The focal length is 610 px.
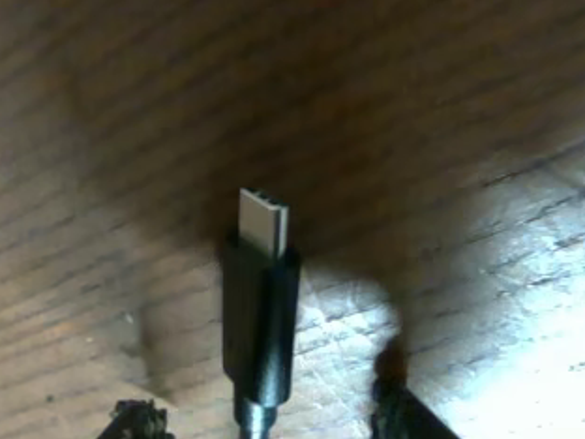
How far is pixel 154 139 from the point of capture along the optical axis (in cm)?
7.8

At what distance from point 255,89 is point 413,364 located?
48mm

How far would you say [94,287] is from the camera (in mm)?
93

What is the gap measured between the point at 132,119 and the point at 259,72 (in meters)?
0.018

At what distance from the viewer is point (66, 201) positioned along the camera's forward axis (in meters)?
0.085

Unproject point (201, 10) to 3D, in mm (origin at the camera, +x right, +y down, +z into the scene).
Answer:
(-10, -24, 69)

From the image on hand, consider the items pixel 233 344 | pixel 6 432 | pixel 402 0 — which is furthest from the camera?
pixel 6 432

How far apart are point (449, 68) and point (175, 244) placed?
44mm

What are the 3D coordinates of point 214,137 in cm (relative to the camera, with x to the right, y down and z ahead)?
(-1.0, -1.0, 7.7)

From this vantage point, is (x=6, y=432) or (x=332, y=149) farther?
(x=6, y=432)

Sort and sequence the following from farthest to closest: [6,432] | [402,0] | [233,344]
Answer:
1. [6,432]
2. [233,344]
3. [402,0]

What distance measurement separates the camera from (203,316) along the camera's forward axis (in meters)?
0.093

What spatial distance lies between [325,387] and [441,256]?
1.20 inches

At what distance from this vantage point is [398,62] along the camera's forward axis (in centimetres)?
7.0

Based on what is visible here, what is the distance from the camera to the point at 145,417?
0.084 metres

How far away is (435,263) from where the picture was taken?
0.083m

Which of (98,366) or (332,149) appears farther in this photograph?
(98,366)

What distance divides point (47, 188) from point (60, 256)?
0.039 feet

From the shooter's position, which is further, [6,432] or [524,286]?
[6,432]

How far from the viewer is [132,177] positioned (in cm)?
8.2

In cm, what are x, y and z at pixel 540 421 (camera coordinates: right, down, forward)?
(3.8, 3.1, 9.6)

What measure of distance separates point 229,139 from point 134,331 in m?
0.038

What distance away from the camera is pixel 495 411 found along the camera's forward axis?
3.78 inches
